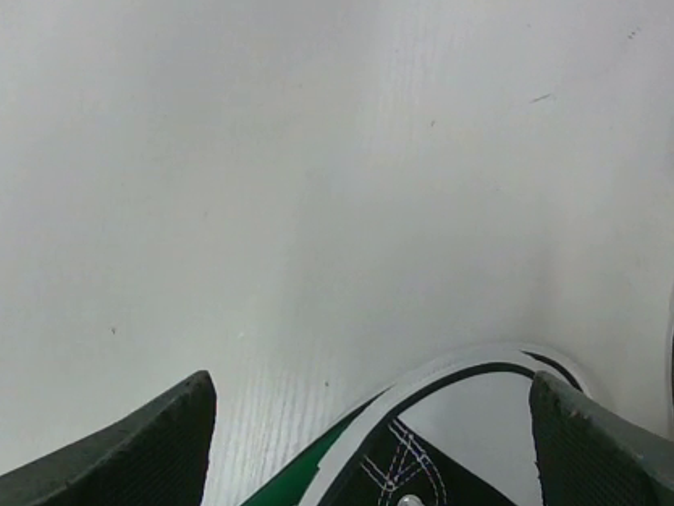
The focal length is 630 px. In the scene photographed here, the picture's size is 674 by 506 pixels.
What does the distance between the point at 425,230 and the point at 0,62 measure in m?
0.32

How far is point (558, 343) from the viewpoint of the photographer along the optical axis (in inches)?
12.48

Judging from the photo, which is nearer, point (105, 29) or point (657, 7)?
point (657, 7)

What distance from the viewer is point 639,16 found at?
1.172 feet

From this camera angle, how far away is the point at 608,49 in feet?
1.17

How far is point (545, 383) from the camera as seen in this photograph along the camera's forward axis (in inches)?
5.06

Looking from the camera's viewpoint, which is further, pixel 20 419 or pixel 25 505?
pixel 20 419

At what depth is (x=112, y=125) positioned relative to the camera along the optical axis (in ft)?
1.37

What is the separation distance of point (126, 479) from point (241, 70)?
1.138ft

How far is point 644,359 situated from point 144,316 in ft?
0.91

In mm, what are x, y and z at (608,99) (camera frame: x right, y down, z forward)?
(151, -85, 348)

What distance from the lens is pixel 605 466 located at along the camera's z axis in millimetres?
93

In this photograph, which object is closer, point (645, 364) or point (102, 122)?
point (645, 364)

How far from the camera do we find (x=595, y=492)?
0.317 ft

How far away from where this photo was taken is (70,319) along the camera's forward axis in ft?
1.27

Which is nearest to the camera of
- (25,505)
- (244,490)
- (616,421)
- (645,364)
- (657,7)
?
(25,505)

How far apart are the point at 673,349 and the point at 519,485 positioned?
4.97 inches

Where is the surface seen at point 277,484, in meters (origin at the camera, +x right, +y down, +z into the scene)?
(-0.029, 0.111, 0.298)

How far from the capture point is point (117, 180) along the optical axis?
40.6cm

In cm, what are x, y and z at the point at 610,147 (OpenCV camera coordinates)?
(14.9, -5.7, 34.0)

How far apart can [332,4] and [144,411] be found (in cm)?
34.6

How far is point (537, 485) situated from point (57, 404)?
279mm

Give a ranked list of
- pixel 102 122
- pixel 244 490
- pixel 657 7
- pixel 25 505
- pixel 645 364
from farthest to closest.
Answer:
pixel 102 122
pixel 657 7
pixel 244 490
pixel 645 364
pixel 25 505
